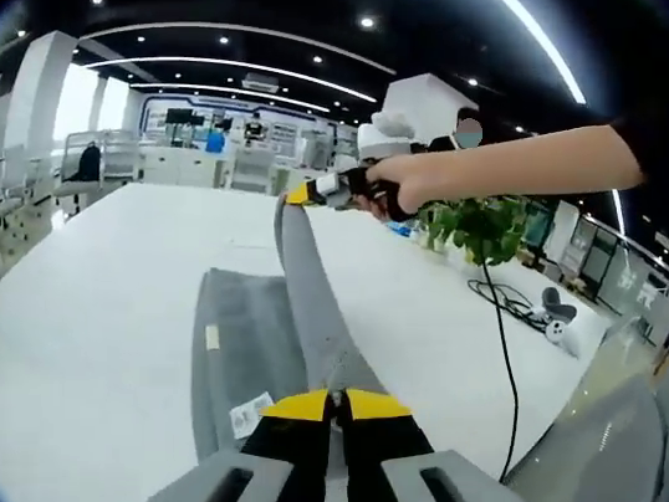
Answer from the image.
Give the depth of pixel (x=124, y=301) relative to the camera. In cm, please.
About 27.9 cm.
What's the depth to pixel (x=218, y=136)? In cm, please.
About 302.5 cm.
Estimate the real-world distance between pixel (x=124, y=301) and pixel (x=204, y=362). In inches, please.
About 6.6 in.
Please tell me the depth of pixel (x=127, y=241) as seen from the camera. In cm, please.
About 42.6 cm.
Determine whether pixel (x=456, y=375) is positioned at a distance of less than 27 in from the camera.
Yep.
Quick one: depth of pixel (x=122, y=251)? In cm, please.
About 38.9 cm.
